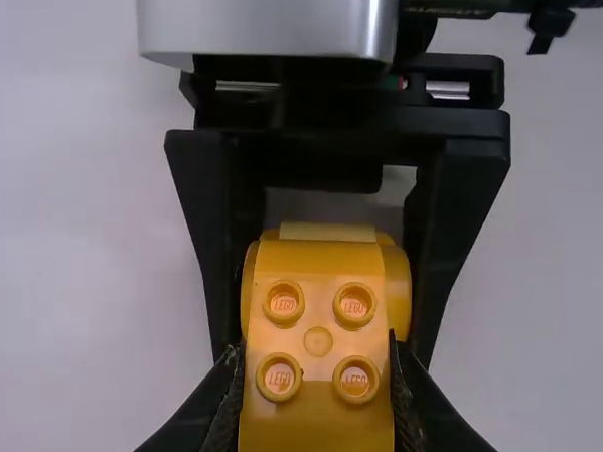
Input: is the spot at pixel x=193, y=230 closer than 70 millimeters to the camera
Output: no
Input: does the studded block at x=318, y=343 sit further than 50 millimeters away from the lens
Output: yes
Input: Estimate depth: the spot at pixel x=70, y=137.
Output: 208 millimeters
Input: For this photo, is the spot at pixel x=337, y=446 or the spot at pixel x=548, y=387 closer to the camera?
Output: the spot at pixel x=337, y=446
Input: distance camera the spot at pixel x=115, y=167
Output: 197 millimeters
